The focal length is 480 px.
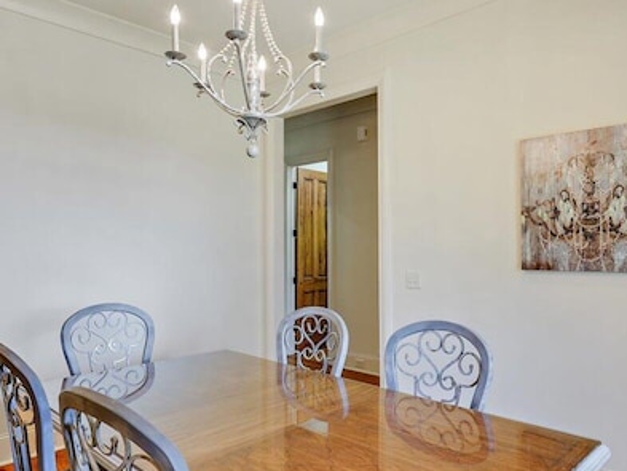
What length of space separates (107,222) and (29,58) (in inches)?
42.0

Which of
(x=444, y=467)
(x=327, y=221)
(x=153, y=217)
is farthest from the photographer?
(x=327, y=221)

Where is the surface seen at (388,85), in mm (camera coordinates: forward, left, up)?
(3188, -501, 988)

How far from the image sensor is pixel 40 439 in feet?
3.98

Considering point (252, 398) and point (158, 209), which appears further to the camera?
point (158, 209)

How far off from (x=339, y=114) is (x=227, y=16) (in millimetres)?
2016

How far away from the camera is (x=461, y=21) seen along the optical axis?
2824mm

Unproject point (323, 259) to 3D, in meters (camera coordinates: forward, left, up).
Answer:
(5.66, -0.12, -0.29)

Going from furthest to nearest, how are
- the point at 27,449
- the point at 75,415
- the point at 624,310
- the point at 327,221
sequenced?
the point at 327,221
the point at 624,310
the point at 27,449
the point at 75,415

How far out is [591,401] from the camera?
2277 mm

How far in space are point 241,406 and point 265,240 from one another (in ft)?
8.25

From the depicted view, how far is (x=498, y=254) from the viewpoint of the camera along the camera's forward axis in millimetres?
2627

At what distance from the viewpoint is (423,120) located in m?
3.00

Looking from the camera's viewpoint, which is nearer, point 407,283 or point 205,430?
point 205,430

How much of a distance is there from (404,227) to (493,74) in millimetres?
1033

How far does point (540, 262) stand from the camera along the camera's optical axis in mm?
2440

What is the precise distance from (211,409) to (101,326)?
1812 millimetres

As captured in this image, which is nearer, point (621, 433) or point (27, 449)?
point (27, 449)

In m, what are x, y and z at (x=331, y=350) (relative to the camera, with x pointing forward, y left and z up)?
(2.16, -0.08, -0.52)

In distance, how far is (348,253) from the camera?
16.5 ft

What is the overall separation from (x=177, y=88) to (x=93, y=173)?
912 millimetres

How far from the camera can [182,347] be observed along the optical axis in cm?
357

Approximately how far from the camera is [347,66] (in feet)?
11.3
